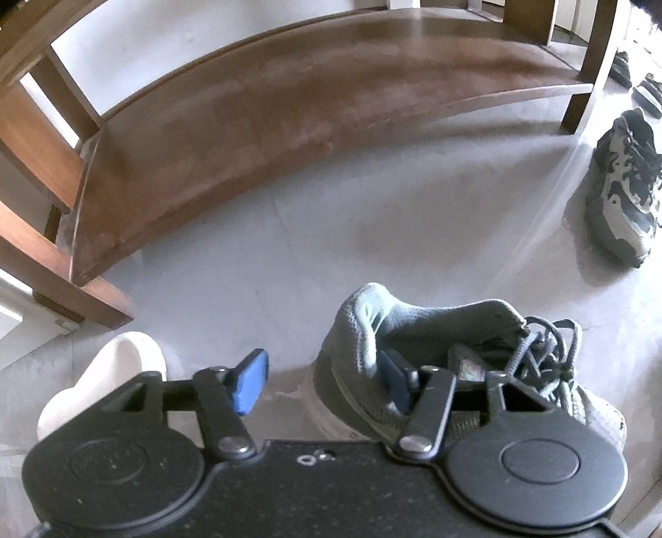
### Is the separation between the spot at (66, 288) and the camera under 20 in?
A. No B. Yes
B

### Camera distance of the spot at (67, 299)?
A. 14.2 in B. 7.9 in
B

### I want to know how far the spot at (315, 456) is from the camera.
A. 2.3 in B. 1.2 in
A

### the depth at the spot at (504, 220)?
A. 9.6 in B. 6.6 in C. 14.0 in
A

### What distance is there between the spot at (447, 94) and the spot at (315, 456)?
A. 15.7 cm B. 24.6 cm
B

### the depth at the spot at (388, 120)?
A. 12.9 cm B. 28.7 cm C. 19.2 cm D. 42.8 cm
C

